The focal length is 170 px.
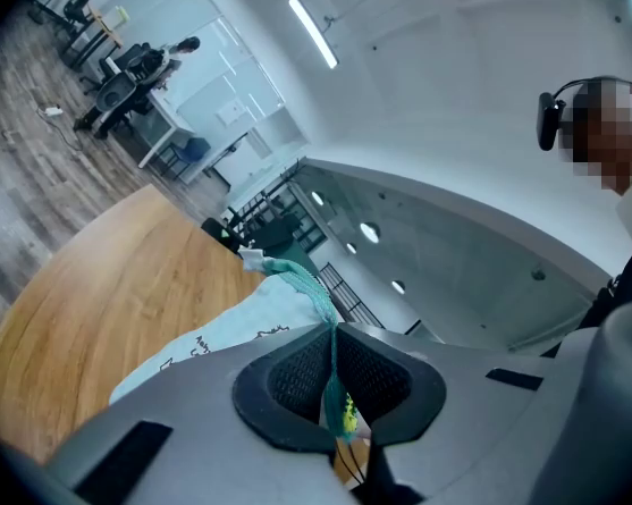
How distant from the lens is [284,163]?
3.217 meters

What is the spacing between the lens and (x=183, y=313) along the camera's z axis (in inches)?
15.06

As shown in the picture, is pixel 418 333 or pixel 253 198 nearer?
pixel 253 198

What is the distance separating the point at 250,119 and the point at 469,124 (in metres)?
3.534

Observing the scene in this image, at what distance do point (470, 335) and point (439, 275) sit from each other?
2.817m

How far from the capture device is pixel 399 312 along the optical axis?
20.780ft

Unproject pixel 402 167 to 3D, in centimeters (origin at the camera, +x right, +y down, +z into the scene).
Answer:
(89.7, -89.0, 153.9)

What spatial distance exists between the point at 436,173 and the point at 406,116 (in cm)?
194.3

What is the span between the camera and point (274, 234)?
1768 millimetres

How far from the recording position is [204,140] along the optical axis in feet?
7.708

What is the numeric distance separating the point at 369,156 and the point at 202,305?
2.402 metres

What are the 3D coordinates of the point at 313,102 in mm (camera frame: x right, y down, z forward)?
(-101, -3027, 2766)

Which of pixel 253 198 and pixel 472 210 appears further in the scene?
pixel 253 198

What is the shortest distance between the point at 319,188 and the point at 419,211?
12.138ft

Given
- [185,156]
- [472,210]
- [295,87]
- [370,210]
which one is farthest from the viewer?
[370,210]

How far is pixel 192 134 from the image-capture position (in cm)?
221.4

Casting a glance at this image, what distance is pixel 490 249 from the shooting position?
2.346 m

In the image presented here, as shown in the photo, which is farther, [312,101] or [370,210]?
[370,210]

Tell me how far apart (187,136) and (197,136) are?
19.4 cm

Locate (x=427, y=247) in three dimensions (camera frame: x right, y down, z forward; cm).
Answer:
(309.7, -9.3, 423.9)

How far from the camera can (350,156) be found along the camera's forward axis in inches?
92.51

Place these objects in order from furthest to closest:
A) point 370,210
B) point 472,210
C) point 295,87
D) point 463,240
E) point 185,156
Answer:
1. point 370,210
2. point 463,240
3. point 295,87
4. point 185,156
5. point 472,210

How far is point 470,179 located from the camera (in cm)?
100.5
